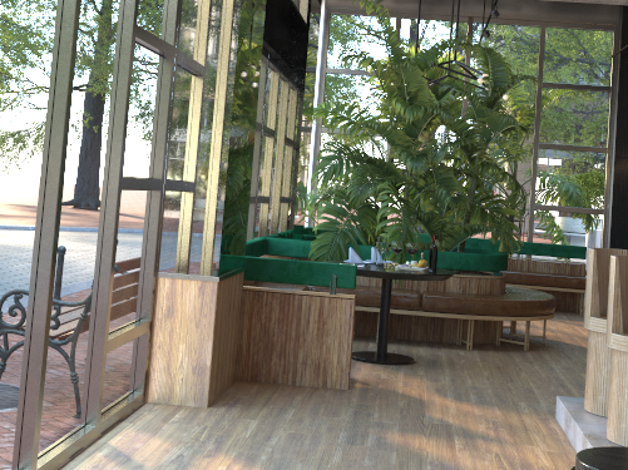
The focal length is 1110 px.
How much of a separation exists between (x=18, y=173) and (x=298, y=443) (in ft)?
7.82

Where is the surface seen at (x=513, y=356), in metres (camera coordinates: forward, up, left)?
(10.02, -1.06, -1.77)

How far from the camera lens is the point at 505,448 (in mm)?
6367

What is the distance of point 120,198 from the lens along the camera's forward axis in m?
6.10

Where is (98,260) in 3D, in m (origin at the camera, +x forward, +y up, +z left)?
(5.79, -0.12, 1.10)

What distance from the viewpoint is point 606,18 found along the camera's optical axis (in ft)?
47.5

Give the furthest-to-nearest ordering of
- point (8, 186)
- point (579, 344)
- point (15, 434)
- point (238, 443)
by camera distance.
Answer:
1. point (579, 344)
2. point (238, 443)
3. point (15, 434)
4. point (8, 186)

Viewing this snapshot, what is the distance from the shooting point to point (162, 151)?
6766 millimetres

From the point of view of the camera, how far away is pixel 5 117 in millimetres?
4302

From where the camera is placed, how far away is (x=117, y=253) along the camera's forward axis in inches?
242

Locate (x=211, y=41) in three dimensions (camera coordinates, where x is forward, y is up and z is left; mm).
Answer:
(6778, 1187, 635)

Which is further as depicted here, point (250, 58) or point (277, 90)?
point (277, 90)

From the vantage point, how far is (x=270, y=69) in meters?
10.8

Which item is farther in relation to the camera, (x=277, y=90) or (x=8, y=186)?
(x=277, y=90)

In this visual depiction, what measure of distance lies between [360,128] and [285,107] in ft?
3.99

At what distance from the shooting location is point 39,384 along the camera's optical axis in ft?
16.0

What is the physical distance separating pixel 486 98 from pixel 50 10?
278 inches

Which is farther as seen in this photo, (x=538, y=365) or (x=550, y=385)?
(x=538, y=365)

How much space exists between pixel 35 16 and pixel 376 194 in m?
6.38

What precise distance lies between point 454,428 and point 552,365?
3.10 meters

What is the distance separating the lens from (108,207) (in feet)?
19.1

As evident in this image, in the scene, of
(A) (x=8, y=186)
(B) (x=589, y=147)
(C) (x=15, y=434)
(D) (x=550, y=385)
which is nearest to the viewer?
(A) (x=8, y=186)

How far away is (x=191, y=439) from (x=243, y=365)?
183 centimetres
